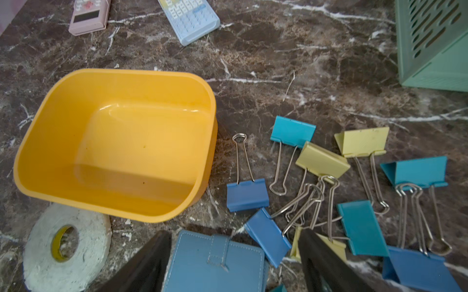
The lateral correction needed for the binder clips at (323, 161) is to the right.
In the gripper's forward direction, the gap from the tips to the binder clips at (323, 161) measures 4 inches.
